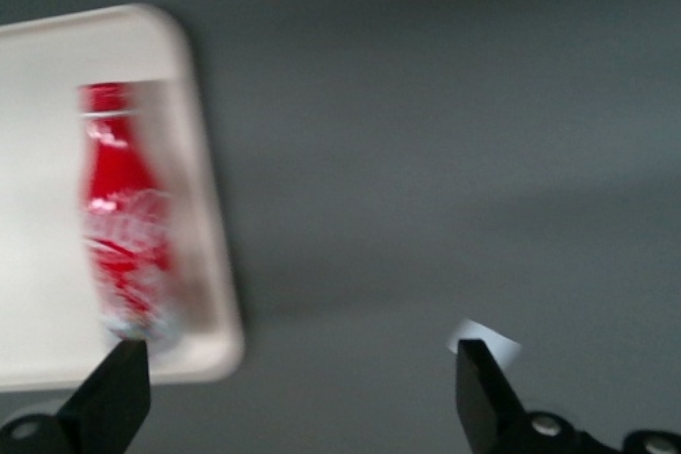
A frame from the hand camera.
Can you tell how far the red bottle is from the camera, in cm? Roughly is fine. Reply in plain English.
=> Measured from the camera, the red bottle is 33 centimeters away.
